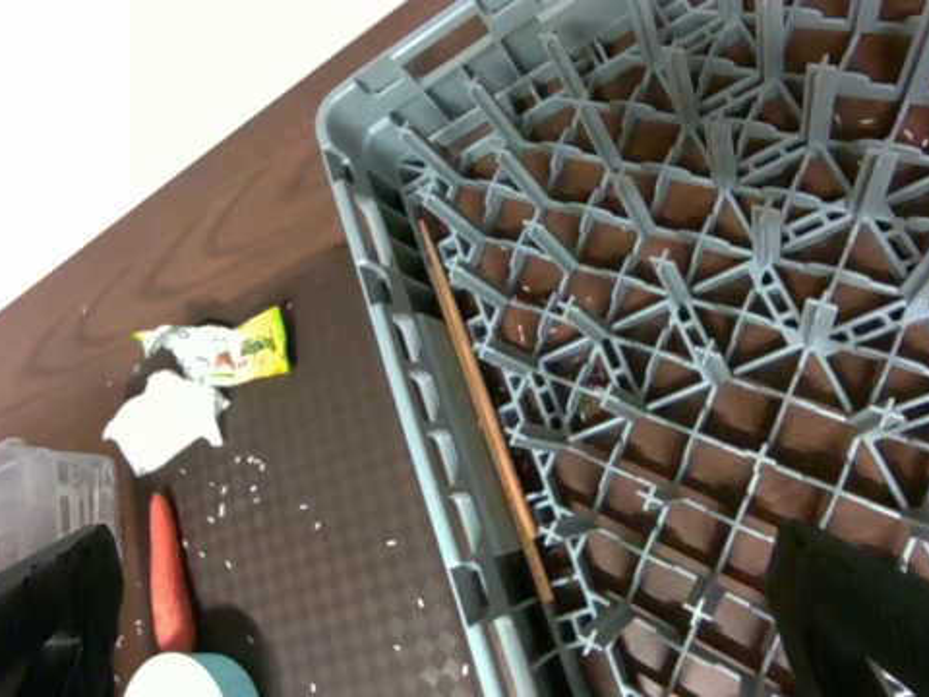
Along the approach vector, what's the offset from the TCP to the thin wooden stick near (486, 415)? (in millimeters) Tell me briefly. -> The thin wooden stick near (486, 415) is 286 millimeters ahead.
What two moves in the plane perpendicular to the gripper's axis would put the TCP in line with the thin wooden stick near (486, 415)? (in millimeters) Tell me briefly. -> You'd move 23 millimeters right and 143 millimeters down.
